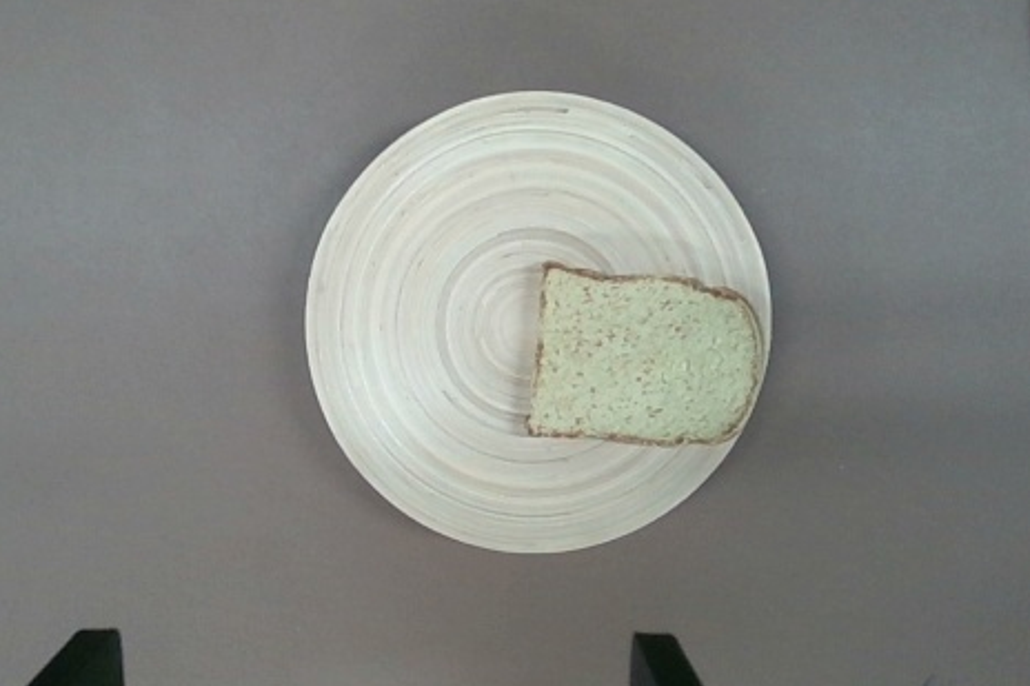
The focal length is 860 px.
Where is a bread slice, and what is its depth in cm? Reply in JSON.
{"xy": [649, 358], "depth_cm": 56.0}
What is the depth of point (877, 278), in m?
0.589
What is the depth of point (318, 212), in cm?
60.1
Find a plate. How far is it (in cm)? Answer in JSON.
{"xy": [509, 183], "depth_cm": 56.8}
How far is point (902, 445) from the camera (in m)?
0.603
